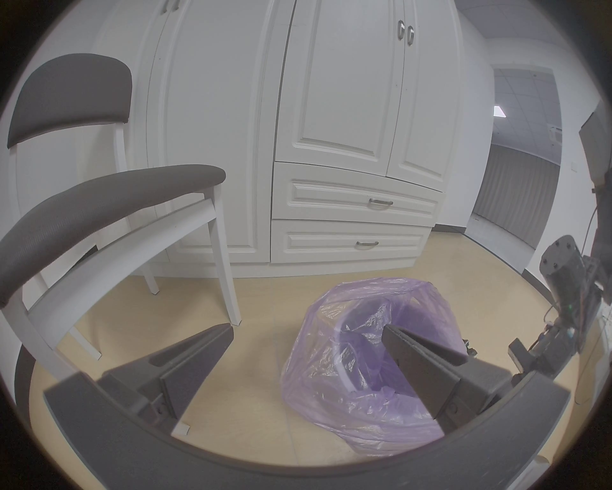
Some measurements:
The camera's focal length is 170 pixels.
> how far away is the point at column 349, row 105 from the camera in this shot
15.8in
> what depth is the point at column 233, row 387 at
11.9in
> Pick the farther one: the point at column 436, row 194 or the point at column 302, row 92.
the point at column 436, row 194
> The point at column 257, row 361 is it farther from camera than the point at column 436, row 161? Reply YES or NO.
NO
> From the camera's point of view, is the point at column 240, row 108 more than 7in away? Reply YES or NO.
YES
